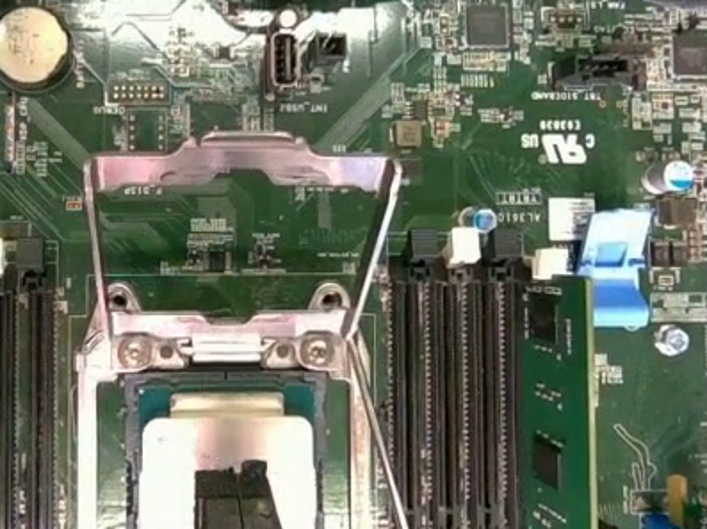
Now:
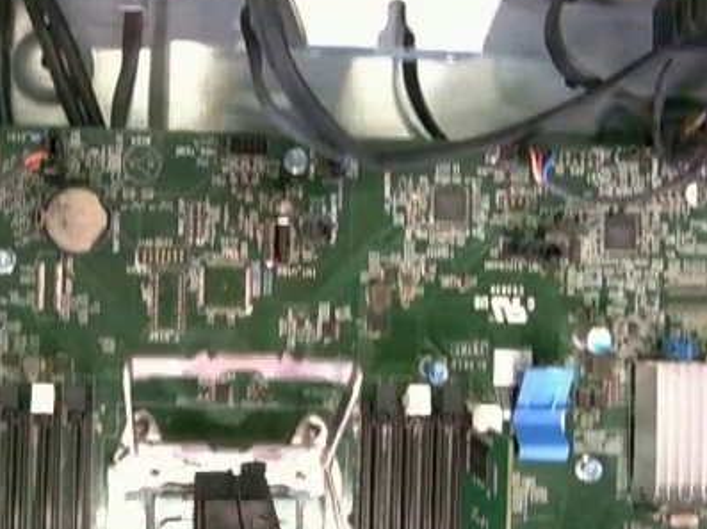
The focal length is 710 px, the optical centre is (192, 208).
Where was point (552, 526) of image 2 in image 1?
[631, 413]
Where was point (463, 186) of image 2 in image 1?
[502, 1]
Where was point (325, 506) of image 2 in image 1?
[350, 393]
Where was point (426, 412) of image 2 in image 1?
[475, 259]
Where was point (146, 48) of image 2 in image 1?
out of view
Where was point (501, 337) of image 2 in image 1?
[555, 182]
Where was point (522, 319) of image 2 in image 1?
[580, 160]
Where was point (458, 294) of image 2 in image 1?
[502, 131]
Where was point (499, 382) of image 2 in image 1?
[556, 235]
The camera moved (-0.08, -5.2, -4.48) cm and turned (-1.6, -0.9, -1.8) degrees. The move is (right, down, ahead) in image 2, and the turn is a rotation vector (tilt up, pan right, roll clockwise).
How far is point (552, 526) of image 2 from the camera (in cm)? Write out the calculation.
In image 1: (631, 413)
Lens distortion: small
With the camera's turn undone = (631, 413) rotated by (1.6, 0.9, 1.8) degrees = (637, 407)
Shift in y = 407 - 526 = -119 px
Pixels from centre = 407 - 208 = 199 px
Depth = (focal length * move down - pixels from centre * move ahead) / shift = (710 * (-5.2) - 199 * (-4.48)) / (-119) = (-3692 - (-891.52)) / (-119) = -2800.48 / (-119) = 23.5 cm
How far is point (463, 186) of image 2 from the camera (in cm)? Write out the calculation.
In image 1: (502, 1)
Lens distortion: small
With the camera's turn undone = (502, 1) rotated by (1.6, 0.9, 1.8) degrees = (525, -12)
Shift in y = -12 - 186 = -198 px
Pixels from centre = -12 - 208 = -220 px
Depth = (focal length * move down - pixels from centre * move ahead) / shift = (710 * (-5.2) - (-220) * (-4.48)) / (-198) = (-3692 - 985.6) / (-198) = -4677.6 / (-198) = 23.6 cm
